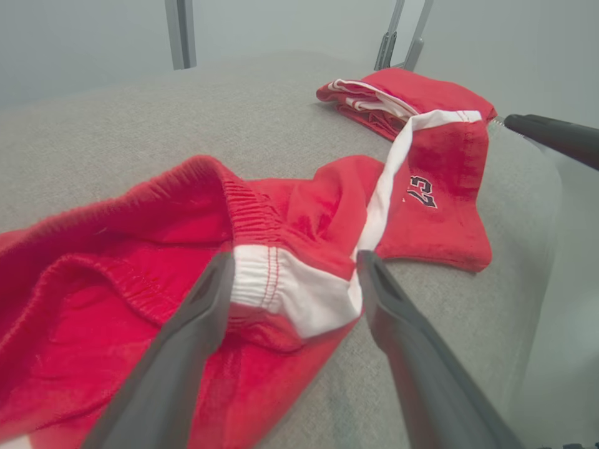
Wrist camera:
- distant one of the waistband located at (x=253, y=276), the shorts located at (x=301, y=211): the shorts
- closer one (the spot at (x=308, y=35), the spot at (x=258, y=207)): the spot at (x=258, y=207)
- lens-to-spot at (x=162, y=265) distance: 161 mm
